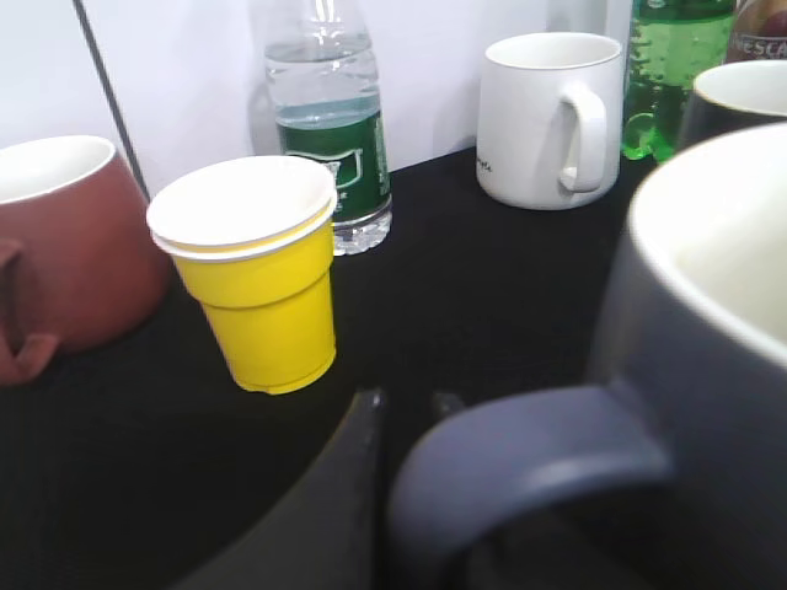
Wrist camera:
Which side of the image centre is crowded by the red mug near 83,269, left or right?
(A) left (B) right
A
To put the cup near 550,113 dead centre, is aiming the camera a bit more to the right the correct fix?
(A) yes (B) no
A
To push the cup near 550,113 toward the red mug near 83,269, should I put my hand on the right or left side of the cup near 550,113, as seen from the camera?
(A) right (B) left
A
